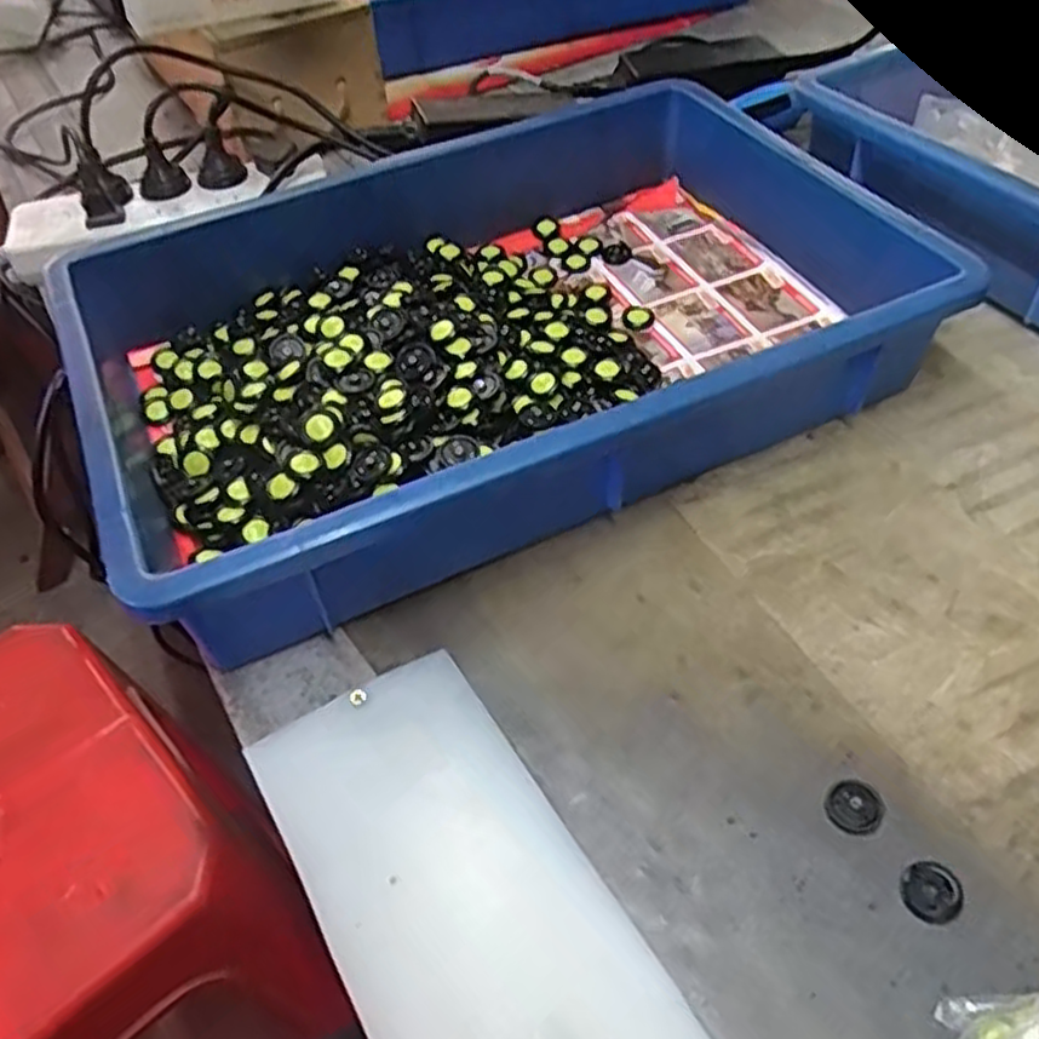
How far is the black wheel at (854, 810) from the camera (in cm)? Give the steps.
Edge pixels: (823, 806), (884, 806)
Physical size ≈ 2.3 cm
Apparent size = 884 − 823 = 61 px
Focal length ≈ 870 px
Depth = focal length × physical size / apparent size = 870 × 2.3 / 61 = 32.8 cm
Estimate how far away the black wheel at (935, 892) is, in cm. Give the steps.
Edge pixels: (899, 892), (963, 892)
Physical size ≈ 2.3 cm
Apparent size = 963 − 899 = 64 px
Depth = focal length × physical size / apparent size = 870 × 2.3 / 64 = 31.3 cm
